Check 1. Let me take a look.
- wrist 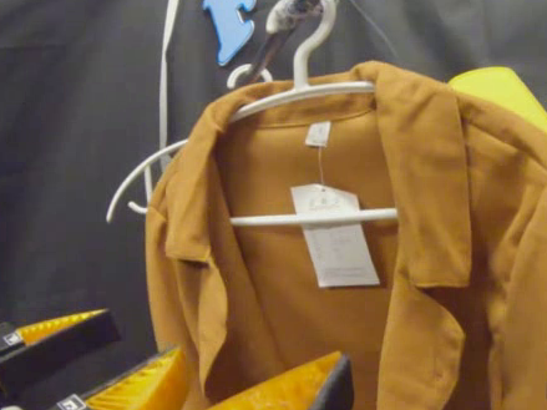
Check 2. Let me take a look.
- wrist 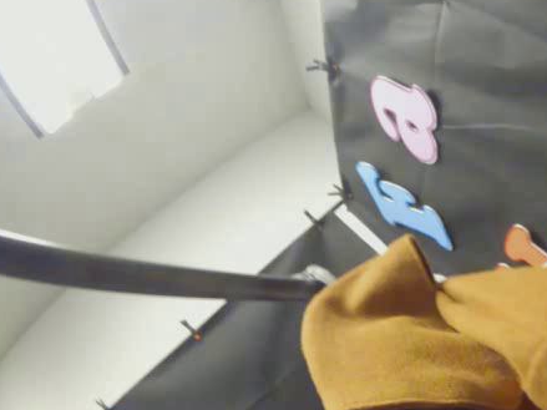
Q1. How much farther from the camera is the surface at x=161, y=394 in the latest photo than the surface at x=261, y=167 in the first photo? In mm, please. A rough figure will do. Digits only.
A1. 1227

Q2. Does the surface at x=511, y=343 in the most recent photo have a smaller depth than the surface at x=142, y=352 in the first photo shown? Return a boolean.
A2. True

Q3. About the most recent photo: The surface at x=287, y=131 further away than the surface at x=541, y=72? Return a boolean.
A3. True

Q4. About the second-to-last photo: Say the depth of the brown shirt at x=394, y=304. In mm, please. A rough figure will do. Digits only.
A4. 214

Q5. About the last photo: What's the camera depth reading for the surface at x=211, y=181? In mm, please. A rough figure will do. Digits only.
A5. 2497

